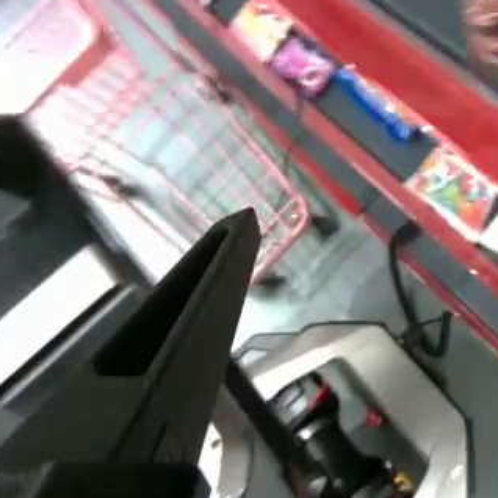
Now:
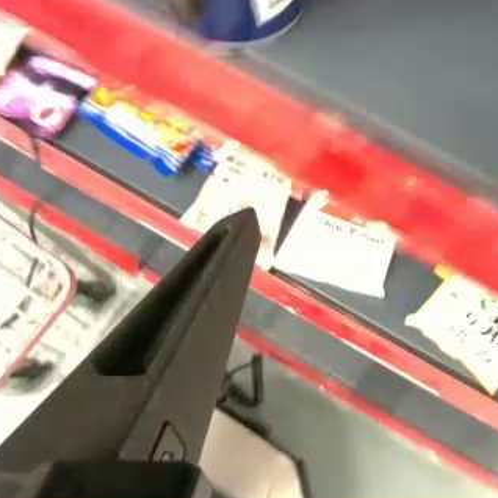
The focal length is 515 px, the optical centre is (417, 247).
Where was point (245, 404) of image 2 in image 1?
[430, 354]
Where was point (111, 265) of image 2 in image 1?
[339, 206]
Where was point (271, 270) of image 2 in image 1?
[477, 243]
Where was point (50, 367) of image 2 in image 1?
[284, 281]
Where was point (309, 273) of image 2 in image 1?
out of view
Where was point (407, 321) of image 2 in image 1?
out of view
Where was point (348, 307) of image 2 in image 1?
out of view
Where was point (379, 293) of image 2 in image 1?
out of view
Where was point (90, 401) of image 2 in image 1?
on the gripper
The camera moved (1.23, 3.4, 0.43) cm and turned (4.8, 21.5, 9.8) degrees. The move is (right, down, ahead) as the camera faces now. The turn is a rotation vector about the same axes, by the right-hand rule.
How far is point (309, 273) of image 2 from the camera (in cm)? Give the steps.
Match in image 1: out of view, so can't triangulate
Depth by eye ≈ 62.6 cm
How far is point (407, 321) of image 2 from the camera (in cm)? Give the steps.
Match in image 1: out of view, so can't triangulate
Depth by eye ≈ 61.6 cm
